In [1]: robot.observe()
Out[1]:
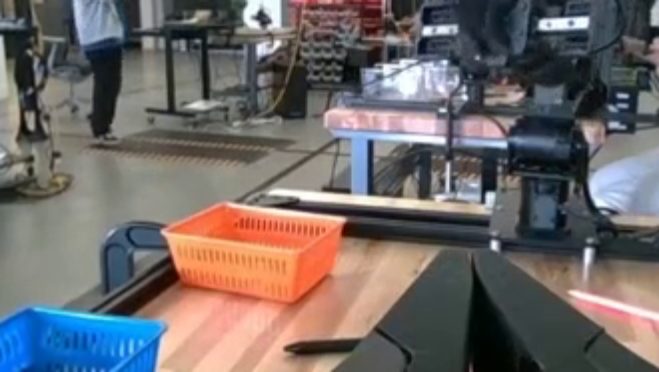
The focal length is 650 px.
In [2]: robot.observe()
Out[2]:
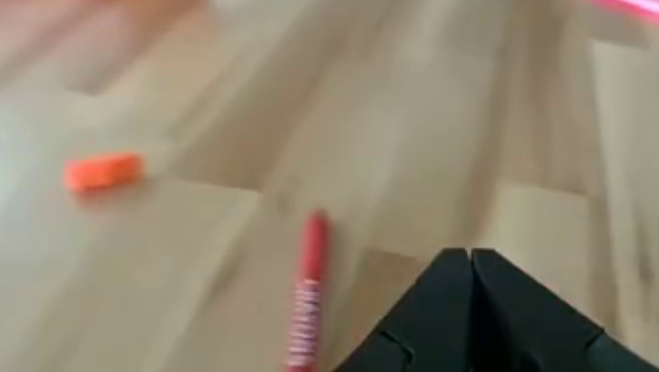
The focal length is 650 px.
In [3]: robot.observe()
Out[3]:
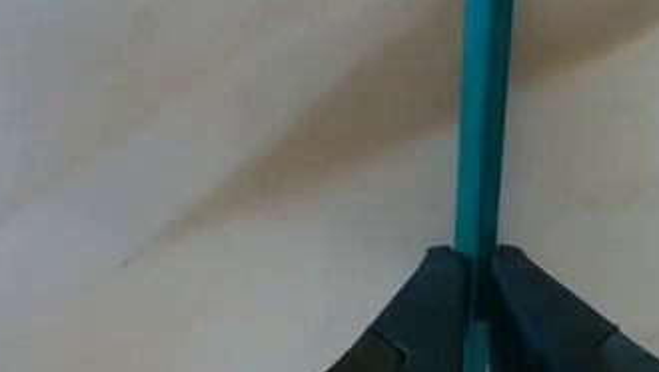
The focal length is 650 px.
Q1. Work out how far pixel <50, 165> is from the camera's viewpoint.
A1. 4.3 in

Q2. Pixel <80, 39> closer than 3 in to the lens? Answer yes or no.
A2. No

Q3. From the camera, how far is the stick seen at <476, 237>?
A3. 4.4 in

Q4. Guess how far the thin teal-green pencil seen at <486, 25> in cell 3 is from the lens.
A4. 3.8 in

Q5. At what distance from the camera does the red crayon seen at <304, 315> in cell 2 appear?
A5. 8.1 in

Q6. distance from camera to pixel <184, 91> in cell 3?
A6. 4.1 in

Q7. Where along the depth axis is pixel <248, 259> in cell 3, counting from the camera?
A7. 4.6 in

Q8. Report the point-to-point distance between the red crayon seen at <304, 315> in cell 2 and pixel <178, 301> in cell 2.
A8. 1.6 in

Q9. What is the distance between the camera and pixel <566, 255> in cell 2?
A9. 8.8 in

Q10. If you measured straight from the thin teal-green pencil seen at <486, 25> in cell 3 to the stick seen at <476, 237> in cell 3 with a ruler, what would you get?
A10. 1.5 in

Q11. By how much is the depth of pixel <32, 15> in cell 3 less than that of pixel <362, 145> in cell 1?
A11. 69.7 in

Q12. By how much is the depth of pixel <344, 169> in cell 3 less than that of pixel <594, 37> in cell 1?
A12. 17.8 in

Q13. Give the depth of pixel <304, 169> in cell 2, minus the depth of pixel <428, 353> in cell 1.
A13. 7.7 in

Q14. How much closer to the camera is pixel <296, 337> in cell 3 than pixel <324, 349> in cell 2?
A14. 2.8 in

